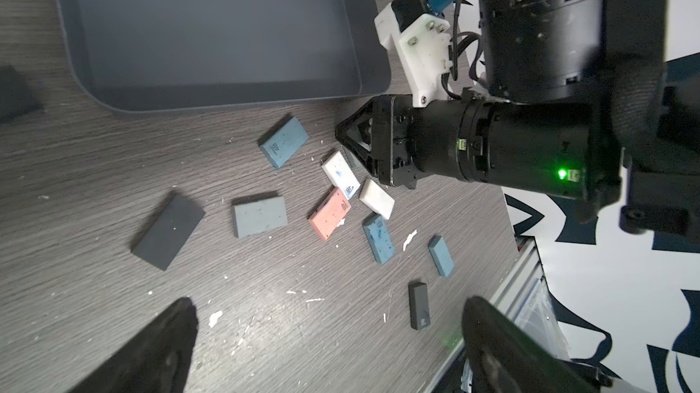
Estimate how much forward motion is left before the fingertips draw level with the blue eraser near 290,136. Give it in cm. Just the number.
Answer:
18.1
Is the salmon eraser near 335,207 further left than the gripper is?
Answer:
No
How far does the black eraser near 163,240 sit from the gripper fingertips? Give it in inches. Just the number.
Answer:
5.8
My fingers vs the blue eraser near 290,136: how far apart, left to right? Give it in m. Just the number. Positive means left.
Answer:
0.031
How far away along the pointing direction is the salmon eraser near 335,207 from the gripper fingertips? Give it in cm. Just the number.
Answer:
16.8
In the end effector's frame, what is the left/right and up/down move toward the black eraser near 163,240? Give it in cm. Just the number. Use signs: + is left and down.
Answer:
[11.1, 4.6]
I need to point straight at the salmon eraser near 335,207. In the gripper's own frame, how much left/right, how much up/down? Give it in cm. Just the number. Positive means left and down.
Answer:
[-1.1, 8.1]
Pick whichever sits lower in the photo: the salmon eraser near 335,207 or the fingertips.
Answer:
The fingertips
